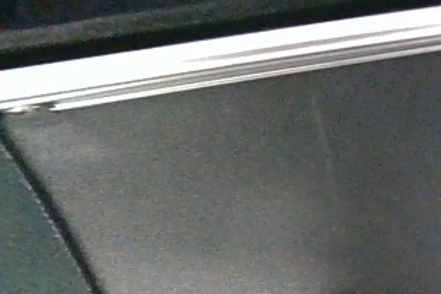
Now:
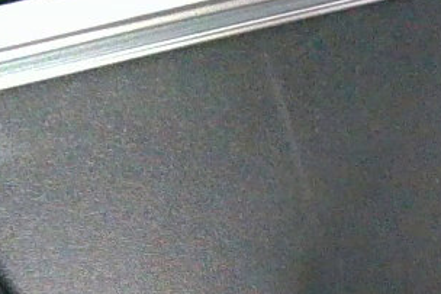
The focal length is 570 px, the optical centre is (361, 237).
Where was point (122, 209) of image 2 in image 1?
[186, 204]
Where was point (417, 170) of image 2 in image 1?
[423, 188]
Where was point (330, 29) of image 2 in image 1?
[362, 73]
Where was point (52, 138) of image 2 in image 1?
[135, 144]
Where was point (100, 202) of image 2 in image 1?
[169, 198]
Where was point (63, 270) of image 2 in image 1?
[133, 251]
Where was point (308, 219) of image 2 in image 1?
[334, 222]
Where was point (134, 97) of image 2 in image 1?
[203, 116]
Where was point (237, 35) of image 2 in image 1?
[289, 73]
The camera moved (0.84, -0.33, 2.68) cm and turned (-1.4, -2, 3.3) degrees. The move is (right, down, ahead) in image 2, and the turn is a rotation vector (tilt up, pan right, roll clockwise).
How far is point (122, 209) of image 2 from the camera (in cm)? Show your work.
Same point in image 1: (186, 204)
Lens distortion: small
With the camera's turn undone = (186, 204) rotated by (1.4, 2, -3.3) degrees = (205, 200)
Shift in x = 205 − 122 = 83 px
Pixels from centre = 205 − 361 = -156 px
Depth = (focal length × move right − pixels from centre × move ahead) ÷ shift = (570 × 0.84 − (-156) × 2.68) ÷ 83 = (478.8 − (-418.08)) ÷ 83 = 896.88 ÷ 83 = 10.8 cm
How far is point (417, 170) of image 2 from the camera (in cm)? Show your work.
Same point in image 1: (423, 188)
Lens distortion: small
With the camera's turn undone = (423, 188) rotated by (1.4, 2, -3.3) degrees = (440, 170)
Shift in x = 440 − 417 = 23 px
Pixels from centre = 440 − 361 = 79 px
Depth = (focal length × move right − pixels from centre × move ahead) ÷ shift = (570 × 0.84 − 79 × 2.68) ÷ 23 = (478.8 − 211.72) ÷ 23 = 267.08 ÷ 23 = 11.6 cm
